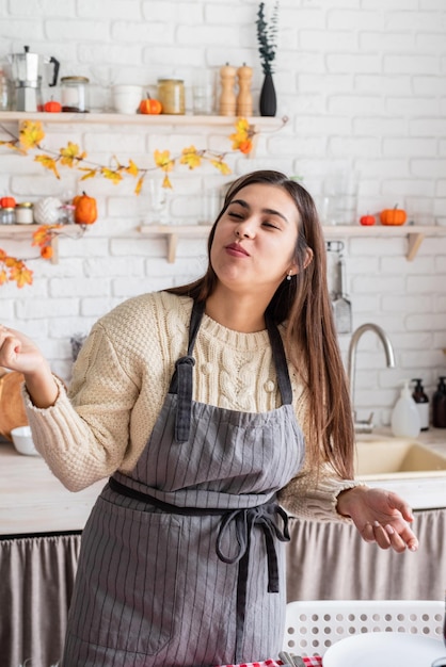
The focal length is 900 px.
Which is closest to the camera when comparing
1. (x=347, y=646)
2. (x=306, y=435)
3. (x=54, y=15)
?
(x=347, y=646)

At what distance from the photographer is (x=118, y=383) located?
164cm

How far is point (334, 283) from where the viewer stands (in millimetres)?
3314

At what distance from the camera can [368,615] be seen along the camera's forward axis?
1.70 meters

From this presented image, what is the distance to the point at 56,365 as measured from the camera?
3.13 meters

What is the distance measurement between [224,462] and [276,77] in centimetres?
192

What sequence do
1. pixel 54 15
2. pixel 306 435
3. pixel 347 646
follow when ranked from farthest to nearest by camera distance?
pixel 54 15 → pixel 306 435 → pixel 347 646

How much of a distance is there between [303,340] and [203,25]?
1.68m

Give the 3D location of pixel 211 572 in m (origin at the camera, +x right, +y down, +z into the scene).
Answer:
(-0.02, 0.44, 1.65)

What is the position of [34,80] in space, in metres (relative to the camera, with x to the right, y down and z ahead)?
(-0.60, -0.81, 2.88)

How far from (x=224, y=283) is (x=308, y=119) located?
1.69 meters

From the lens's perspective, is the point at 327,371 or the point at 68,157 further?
the point at 68,157

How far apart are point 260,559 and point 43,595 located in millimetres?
971

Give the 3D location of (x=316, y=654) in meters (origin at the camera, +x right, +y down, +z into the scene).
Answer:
(0.18, 0.62, 1.73)

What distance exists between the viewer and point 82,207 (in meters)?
2.97

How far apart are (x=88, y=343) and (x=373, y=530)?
62cm

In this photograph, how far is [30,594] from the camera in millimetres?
2434

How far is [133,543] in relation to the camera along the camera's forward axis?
165cm

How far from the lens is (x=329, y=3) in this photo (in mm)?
3178

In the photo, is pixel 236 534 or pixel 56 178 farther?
pixel 56 178

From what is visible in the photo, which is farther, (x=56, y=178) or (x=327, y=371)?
(x=56, y=178)

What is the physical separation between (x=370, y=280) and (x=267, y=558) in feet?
5.86

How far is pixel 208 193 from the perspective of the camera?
124 inches
